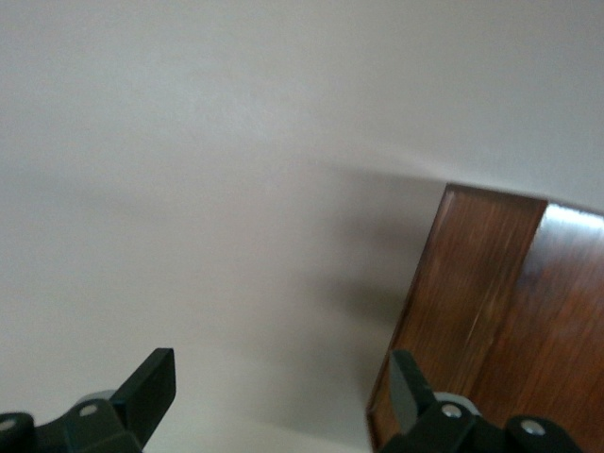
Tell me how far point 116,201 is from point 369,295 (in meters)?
0.366

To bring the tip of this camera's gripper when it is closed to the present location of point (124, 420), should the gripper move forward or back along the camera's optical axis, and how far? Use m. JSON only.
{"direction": "back", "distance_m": 0.052}

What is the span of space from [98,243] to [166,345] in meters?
0.173

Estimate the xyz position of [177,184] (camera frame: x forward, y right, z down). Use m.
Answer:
(0.484, -0.168, -0.061)

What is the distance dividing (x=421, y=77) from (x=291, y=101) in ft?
0.534

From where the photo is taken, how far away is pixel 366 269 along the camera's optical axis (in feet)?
1.618

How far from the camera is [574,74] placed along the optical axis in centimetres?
43.8

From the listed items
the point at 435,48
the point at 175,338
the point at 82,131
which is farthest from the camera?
the point at 175,338

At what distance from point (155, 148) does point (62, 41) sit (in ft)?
0.562

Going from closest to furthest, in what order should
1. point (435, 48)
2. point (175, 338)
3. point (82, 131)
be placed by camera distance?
point (435, 48) → point (82, 131) → point (175, 338)

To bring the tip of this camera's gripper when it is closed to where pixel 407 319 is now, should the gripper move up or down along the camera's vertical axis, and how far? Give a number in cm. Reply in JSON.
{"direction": "down", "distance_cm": 5.4}

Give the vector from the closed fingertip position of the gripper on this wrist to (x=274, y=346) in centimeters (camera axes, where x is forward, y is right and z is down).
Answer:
(35.6, -3.4, 10.3)

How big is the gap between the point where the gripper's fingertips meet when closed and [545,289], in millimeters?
217

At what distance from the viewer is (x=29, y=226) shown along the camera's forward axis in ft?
1.649

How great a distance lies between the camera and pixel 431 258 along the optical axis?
45.2 cm

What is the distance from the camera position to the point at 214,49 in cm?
45.1

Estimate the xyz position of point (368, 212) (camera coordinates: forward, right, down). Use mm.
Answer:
(479, 83, -23)

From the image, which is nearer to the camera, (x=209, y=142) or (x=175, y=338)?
(x=209, y=142)

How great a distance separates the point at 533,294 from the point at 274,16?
409mm

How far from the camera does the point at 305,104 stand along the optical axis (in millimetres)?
458

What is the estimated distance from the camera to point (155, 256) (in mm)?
503

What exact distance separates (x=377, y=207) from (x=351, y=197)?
35mm

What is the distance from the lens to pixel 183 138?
47.3 centimetres

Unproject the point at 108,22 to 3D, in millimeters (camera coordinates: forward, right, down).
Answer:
(451, -245, -259)

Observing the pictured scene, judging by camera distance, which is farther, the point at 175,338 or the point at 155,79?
the point at 175,338

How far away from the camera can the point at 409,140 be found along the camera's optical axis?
1.511 feet

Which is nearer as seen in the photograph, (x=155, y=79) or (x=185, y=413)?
(x=155, y=79)
